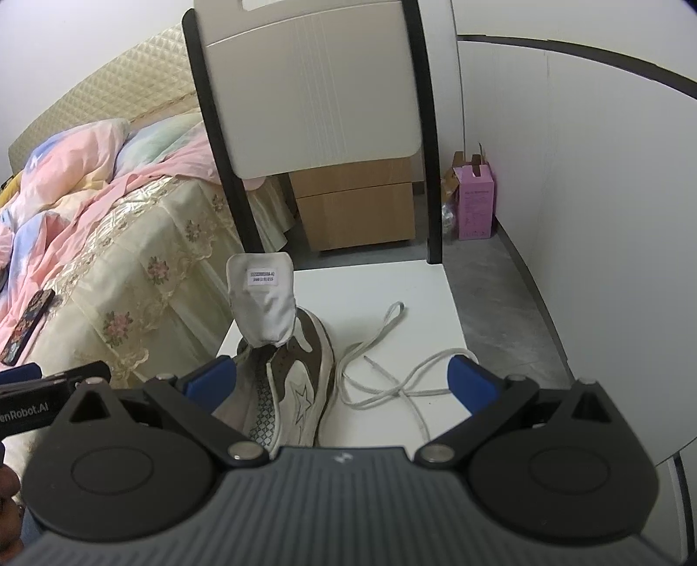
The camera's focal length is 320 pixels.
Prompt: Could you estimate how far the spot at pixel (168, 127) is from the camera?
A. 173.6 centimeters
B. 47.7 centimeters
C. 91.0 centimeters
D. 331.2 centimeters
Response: C

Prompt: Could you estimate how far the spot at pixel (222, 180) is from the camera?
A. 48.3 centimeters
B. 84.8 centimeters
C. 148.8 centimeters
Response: A

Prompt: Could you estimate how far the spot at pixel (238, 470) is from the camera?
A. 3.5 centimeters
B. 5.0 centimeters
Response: B

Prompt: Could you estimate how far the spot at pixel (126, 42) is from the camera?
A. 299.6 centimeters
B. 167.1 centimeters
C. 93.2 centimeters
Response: C

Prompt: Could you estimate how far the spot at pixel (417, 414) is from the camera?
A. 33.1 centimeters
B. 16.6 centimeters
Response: A

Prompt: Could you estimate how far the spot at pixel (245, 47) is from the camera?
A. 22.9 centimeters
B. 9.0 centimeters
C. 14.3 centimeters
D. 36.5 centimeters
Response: D

